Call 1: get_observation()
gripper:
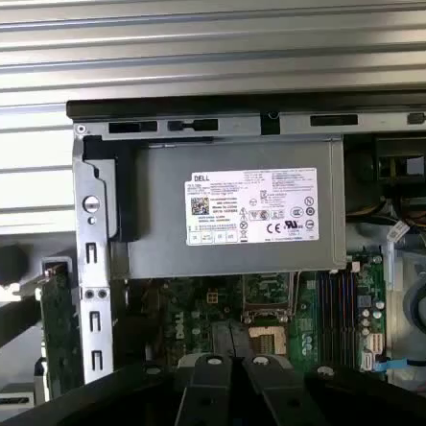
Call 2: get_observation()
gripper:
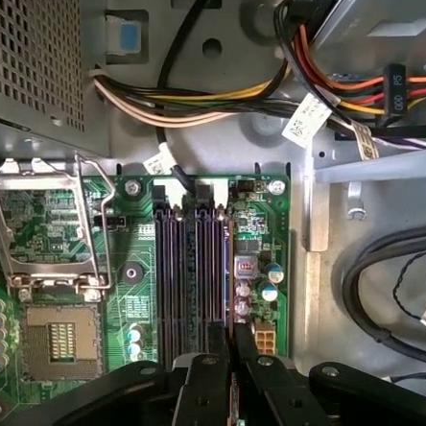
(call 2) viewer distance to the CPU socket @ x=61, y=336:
19.9 centimeters.
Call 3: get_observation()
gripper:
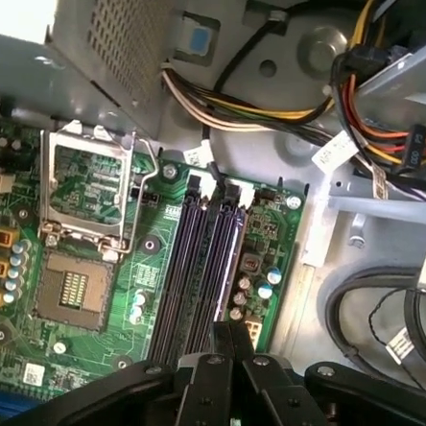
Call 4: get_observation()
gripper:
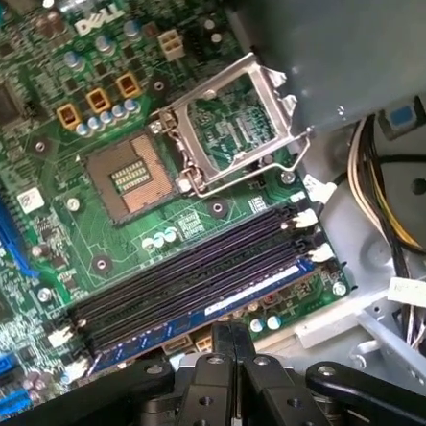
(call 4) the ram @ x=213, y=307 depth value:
20.3 centimeters.
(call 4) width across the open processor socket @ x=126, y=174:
3.9 centimeters.
